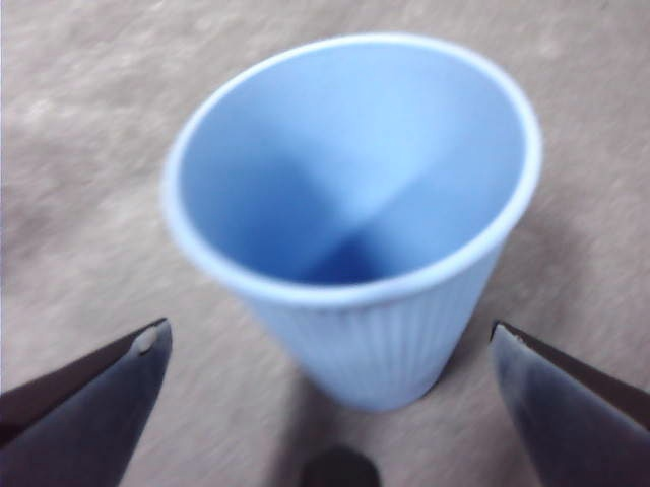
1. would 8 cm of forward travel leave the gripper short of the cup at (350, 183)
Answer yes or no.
no
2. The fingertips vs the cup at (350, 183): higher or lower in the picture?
lower
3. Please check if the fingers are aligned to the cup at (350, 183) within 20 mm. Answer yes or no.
no
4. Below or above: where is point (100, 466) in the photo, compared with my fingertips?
below
